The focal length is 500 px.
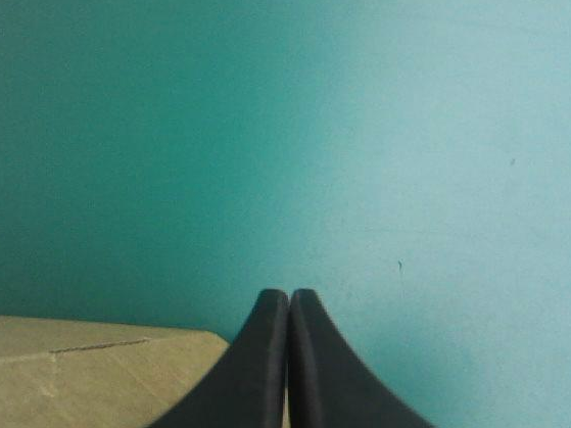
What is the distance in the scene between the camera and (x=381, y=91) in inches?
12.63

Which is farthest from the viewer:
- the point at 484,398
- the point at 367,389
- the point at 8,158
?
the point at 8,158

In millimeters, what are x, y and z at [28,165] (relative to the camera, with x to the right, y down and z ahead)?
(-182, -34, 358)

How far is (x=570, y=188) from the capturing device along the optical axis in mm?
286

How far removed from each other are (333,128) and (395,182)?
2.09 inches

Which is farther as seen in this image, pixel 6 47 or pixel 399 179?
pixel 6 47

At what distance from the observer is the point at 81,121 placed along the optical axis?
0.359 m

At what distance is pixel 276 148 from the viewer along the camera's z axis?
0.325m

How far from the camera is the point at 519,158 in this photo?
0.963 ft

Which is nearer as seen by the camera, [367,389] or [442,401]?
[367,389]

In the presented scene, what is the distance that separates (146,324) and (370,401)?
262 millimetres

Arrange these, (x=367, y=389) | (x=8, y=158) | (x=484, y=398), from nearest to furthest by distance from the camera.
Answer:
(x=367, y=389), (x=484, y=398), (x=8, y=158)

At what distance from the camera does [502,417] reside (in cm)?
26.7

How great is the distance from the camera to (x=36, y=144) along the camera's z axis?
0.361m

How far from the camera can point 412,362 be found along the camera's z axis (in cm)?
28.1

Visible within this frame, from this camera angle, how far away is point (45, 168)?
1.164ft

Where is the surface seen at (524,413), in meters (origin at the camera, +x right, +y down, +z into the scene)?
(0.122, 0.102, 0.266)

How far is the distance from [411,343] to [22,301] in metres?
0.246

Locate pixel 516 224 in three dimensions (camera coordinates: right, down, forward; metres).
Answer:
(0.129, 0.006, 0.286)

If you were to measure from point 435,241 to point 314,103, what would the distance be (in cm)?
11.7

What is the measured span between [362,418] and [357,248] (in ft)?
0.760

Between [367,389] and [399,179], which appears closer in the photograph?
[367,389]

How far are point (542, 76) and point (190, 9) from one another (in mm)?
242
